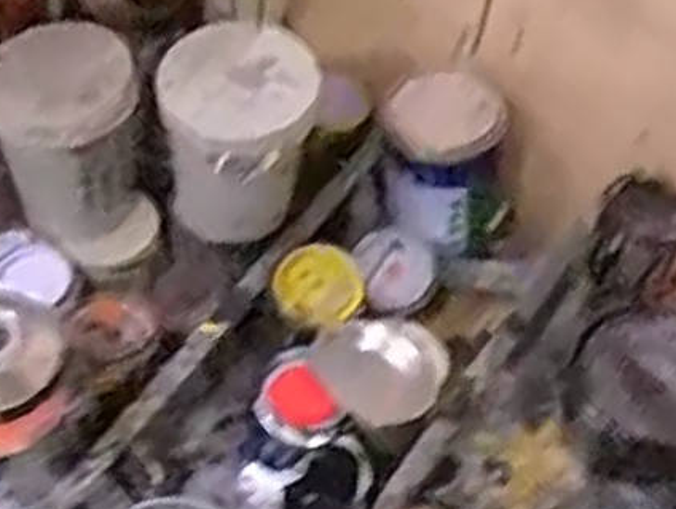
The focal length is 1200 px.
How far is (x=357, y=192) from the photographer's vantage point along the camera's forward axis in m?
0.997

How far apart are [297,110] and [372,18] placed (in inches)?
10.22

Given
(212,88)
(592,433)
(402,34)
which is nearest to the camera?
(212,88)

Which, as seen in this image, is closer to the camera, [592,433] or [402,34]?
[592,433]

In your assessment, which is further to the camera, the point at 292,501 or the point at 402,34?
the point at 402,34

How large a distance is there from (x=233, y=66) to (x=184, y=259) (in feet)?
0.654

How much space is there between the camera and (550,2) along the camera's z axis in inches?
37.21

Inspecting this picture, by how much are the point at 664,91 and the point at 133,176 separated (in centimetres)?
42.5

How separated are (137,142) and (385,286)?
23.0cm

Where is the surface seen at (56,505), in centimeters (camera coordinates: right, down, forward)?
(-19.9, 17.7, 83.7)

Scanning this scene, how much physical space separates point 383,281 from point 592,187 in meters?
0.194

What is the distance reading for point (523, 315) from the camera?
3.198ft

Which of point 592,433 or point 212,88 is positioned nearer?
point 212,88

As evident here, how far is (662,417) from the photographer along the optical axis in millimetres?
919

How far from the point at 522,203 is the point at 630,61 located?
0.153 m

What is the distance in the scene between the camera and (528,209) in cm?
103.1

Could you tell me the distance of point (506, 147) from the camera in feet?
3.232

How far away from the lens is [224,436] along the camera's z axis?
0.948 m

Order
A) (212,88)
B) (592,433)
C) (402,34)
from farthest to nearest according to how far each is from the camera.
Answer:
(402,34), (592,433), (212,88)

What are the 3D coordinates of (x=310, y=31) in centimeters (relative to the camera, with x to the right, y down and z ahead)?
(-2.5, -20.2, 109.1)

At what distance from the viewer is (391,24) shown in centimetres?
108.1

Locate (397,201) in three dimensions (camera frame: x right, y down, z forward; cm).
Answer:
(4.9, -4.3, 97.6)

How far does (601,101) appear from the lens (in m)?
0.974
